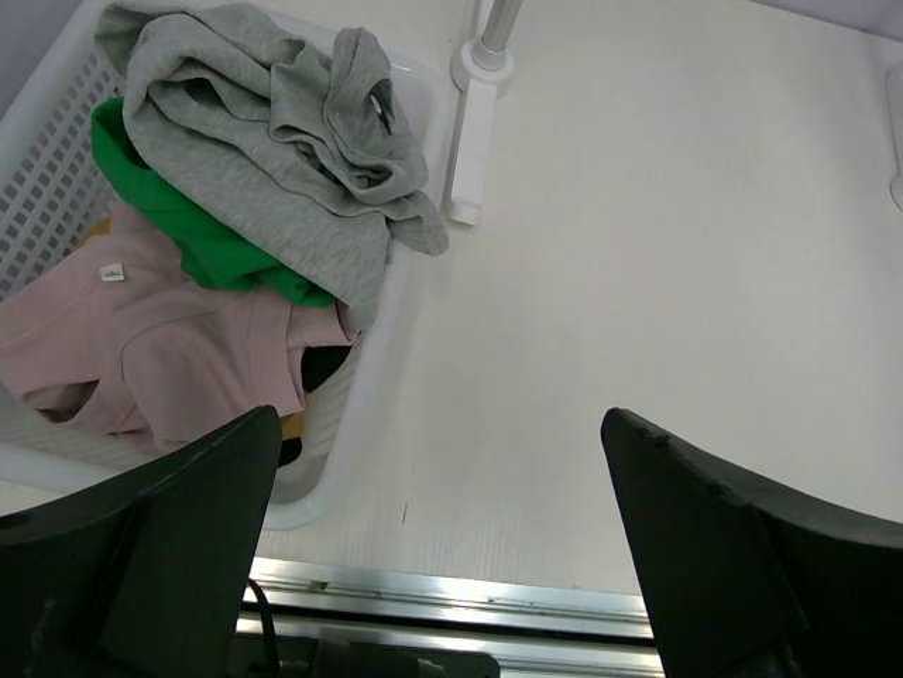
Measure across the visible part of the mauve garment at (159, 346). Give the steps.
Physical span ~ 16.9 cm
Endpoints: (31, 284), (294, 411)
Apparent span = sqrt((294 - 31)**2 + (411 - 284)**2) = 292 px
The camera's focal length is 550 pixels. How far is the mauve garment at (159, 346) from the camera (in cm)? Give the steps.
Depth = focal length * physical span / apparent span = 550 * 16.9 / 292 = 31.8 cm
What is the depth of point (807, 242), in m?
0.575
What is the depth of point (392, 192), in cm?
32.8
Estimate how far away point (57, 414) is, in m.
0.335
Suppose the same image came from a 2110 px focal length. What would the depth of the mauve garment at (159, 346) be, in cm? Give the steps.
Depth = focal length * physical span / apparent span = 2110 * 16.9 / 292 = 122.1 cm
